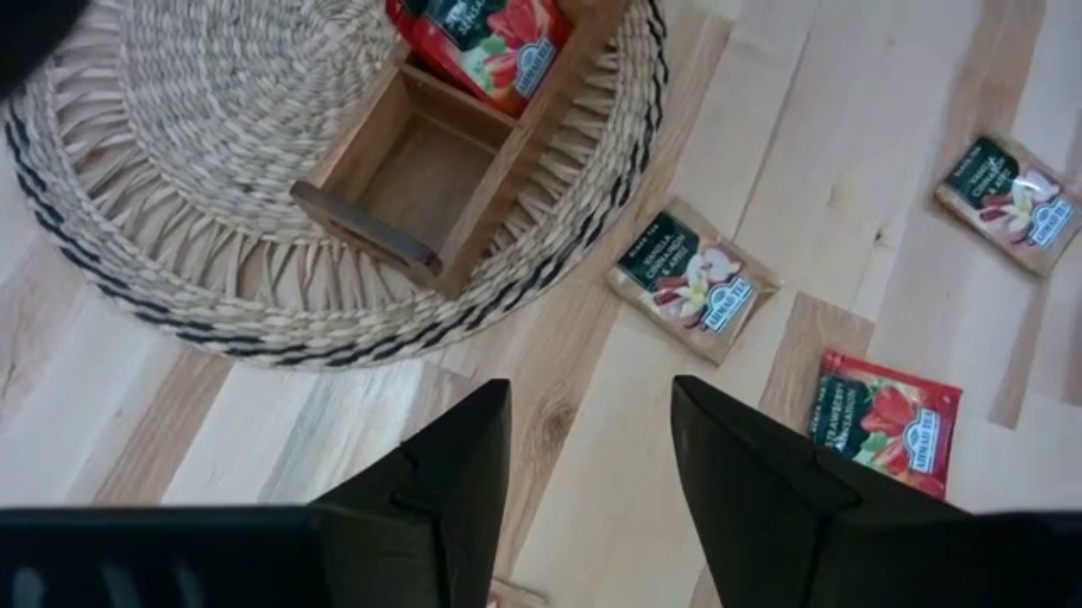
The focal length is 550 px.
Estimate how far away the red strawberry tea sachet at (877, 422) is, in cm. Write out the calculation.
Actual size ≈ 7.3 cm
Opposite edges: (816, 404), (950, 444)
Size in the image = √((950 − 816)² + (444 − 404)²) = 140 px
Depth = focal length × actual size ÷ size in the image = 550 × 7.3 ÷ 140 = 28.7 cm
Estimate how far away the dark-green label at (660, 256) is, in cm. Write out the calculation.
Actual size ≈ 4.2 cm
Opposite edges: (638, 283), (686, 226)
Size in the image = √((686 − 638)² + (283 − 226)²) = 75 px
Depth = focal length × actual size ÷ size in the image = 550 × 4.2 ÷ 75 = 30.8 cm
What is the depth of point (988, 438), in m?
0.290
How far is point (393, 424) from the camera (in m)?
0.281
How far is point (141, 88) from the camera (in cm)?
30.5
